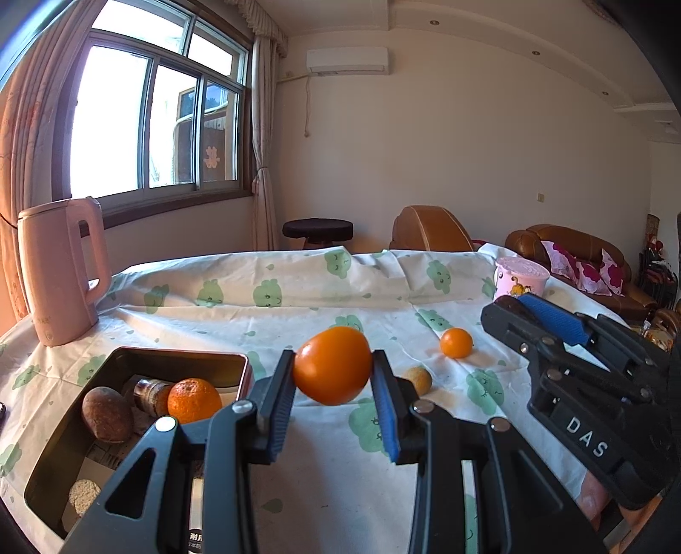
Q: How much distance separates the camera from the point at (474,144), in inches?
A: It's roughly 76.9 in from the lens.
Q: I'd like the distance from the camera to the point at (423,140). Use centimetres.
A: That's 205.2 cm.
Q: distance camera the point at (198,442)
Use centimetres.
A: Roughly 6.2 cm.
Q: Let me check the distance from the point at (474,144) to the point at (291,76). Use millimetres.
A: Best guess: 1937 mm.
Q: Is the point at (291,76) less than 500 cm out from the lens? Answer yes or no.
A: Yes.
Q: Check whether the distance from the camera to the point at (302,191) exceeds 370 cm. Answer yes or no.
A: No.
